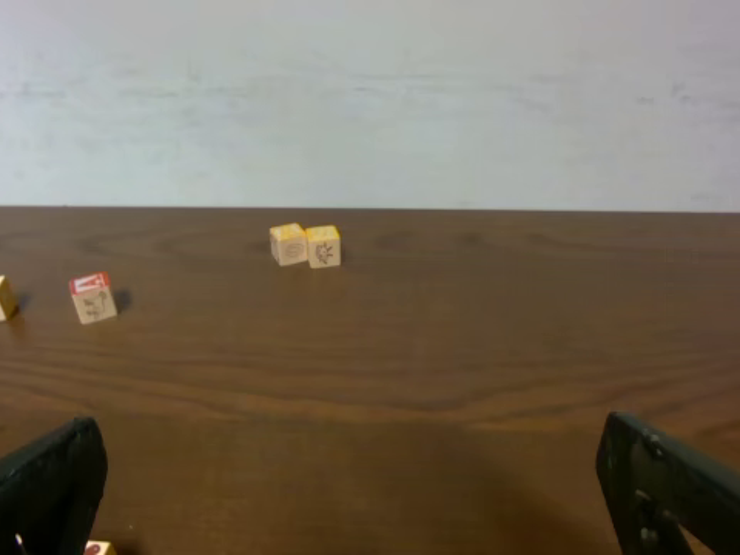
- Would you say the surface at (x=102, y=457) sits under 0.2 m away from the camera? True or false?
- True
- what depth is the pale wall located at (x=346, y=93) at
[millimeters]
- The distance between the lens and the pale wall located at (x=346, y=93) is 534 mm.
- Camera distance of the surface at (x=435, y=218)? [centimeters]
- The estimated depth of the surface at (x=435, y=218) from the camera is 59.0 cm.
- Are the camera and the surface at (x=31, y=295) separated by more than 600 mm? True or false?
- False
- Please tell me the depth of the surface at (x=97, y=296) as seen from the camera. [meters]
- The surface at (x=97, y=296) is at a depth of 0.397 m.
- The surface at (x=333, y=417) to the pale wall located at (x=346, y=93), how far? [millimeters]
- The actual distance between the surface at (x=333, y=417) and the pale wall located at (x=346, y=93) is close to 357 mm.
